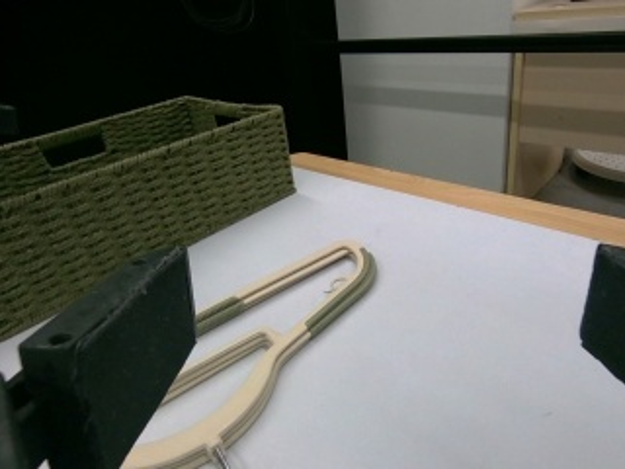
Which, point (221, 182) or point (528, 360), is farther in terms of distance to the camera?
point (221, 182)

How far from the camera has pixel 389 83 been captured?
65.46 inches

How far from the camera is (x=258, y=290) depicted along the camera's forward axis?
1.332 ft

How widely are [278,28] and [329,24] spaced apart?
255 millimetres

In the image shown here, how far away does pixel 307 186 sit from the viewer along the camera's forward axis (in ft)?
2.04

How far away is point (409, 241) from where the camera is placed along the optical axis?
45.1 centimetres

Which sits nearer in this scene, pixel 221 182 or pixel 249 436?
pixel 249 436

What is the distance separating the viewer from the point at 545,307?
1.082 feet

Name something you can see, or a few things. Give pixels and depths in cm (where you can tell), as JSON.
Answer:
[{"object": "basket", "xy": [112, 206], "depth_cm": 44.8}, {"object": "hanger", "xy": [342, 307]}]

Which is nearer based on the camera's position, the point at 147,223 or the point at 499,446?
the point at 499,446

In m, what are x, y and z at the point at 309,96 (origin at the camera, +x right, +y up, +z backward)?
(-0.008, 0.501, -1.550)

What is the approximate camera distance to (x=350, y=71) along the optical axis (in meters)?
1.77

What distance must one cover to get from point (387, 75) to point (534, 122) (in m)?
0.59

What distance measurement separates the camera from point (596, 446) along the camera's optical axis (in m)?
0.23

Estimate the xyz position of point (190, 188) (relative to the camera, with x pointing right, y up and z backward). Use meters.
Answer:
(-0.139, 0.053, -0.500)

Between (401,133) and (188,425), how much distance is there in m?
1.60

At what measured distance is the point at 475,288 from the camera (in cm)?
36.5

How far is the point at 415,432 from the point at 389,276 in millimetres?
166
